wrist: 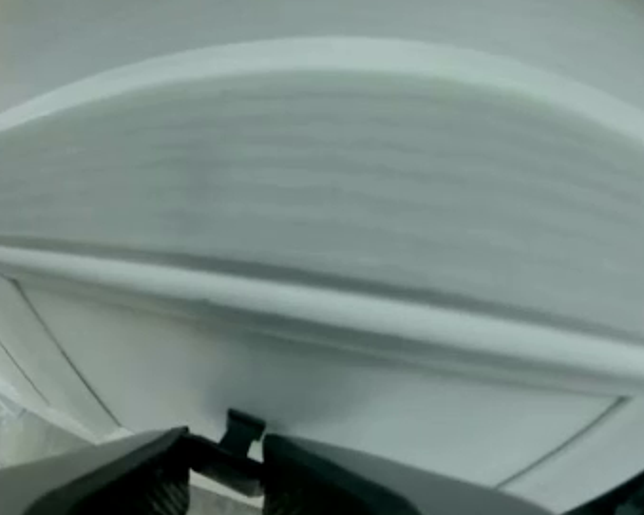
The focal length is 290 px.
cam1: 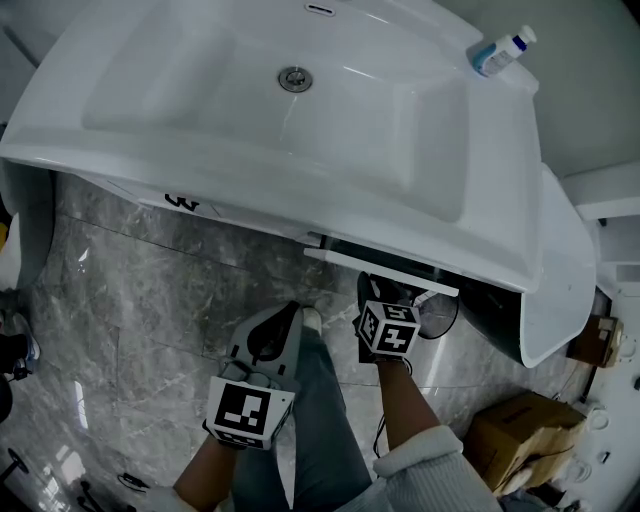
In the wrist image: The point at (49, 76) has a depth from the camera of 0.074 m.
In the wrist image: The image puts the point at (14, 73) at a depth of 0.070 m.
